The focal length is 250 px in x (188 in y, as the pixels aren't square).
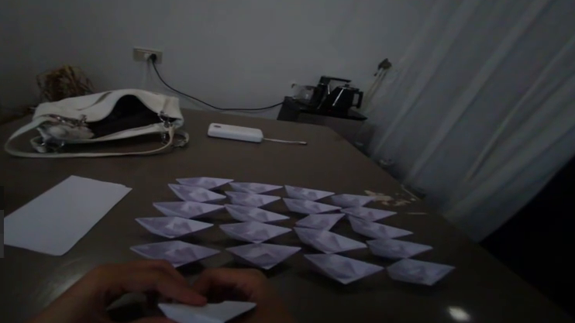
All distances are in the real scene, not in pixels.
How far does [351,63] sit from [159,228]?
154.8cm

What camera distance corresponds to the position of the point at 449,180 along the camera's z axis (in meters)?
1.189

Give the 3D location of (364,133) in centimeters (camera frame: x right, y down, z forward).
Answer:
(48.0, -25.0, 174.3)

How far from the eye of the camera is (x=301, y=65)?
4.681 feet

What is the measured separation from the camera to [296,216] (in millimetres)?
393

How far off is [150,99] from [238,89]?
1002 mm

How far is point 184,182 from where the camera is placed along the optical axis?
1.238 ft

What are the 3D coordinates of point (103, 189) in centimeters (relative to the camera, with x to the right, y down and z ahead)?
(-27.2, 5.9, 32.7)

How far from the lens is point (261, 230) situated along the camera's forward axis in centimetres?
34.3

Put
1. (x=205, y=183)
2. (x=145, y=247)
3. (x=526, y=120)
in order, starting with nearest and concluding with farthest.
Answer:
(x=145, y=247) < (x=205, y=183) < (x=526, y=120)

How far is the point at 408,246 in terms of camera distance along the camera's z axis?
398 mm

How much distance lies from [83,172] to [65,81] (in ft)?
3.339

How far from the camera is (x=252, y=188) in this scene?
423 mm

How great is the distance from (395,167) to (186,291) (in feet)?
4.615

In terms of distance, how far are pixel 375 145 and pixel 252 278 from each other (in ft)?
4.998

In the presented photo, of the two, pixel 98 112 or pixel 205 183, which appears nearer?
pixel 205 183

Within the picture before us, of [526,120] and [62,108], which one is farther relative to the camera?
[526,120]

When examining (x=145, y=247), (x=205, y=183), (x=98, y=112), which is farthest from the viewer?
(x=98, y=112)

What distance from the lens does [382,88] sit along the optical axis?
1.618 meters

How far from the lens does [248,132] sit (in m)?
0.649

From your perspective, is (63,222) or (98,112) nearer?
(63,222)

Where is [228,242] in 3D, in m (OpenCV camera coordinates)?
(-0.074, 0.134, 0.313)

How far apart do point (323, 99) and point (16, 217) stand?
145.0 cm
